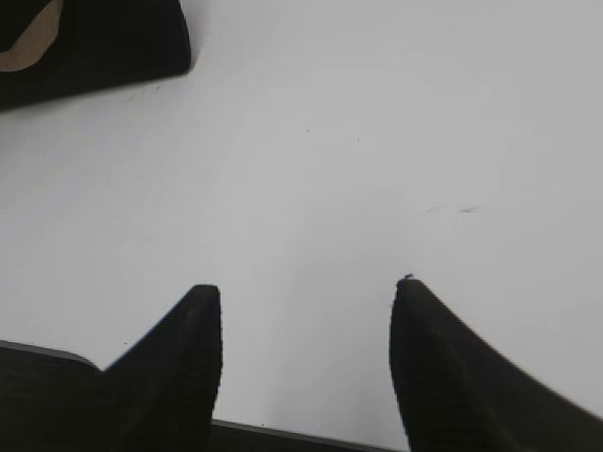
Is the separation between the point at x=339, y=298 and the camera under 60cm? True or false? True.
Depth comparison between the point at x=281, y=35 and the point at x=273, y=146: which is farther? Between the point at x=281, y=35 and the point at x=273, y=146, the one lying at greater depth is the point at x=281, y=35.
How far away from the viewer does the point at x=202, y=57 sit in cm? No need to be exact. The distance between the lens and the point at x=202, y=57 is 52cm.
